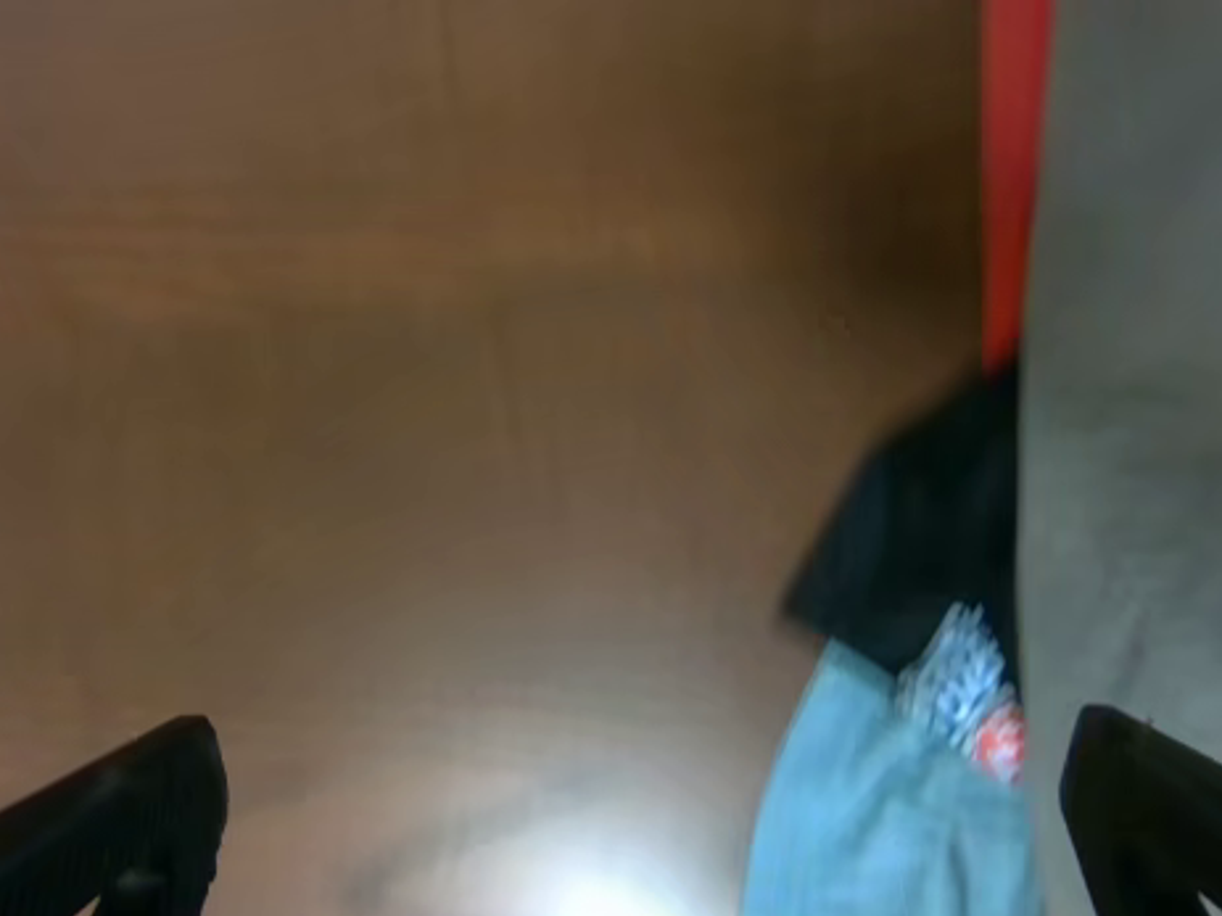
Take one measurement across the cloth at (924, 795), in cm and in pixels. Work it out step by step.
True size: about 7.9 cm
Opposite edges: (766, 795), (1022, 795)
Apparent size = 1022 - 766 = 256 px
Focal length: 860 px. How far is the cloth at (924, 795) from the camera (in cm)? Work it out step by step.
Depth = focal length * true size / apparent size = 860 * 7.9 / 256 = 26.5 cm
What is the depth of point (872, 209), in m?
0.30
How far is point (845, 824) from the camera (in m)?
0.28
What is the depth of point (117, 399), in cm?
34.4
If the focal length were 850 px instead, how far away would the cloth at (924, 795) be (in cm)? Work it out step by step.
Depth = focal length * true size / apparent size = 850 * 7.9 / 256 = 26.2 cm
